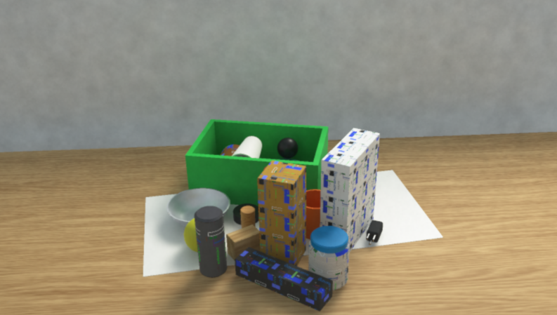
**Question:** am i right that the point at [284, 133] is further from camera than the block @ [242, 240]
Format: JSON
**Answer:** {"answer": true}

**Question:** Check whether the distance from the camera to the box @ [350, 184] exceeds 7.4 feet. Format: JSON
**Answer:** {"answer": false}

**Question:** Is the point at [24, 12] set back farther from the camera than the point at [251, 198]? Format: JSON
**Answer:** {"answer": true}

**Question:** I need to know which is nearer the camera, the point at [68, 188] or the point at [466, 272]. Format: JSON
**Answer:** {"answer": "point at [466, 272]"}

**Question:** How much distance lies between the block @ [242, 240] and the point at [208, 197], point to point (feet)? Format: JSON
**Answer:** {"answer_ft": 0.7}

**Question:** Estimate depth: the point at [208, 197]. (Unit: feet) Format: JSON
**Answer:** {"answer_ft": 4.3}

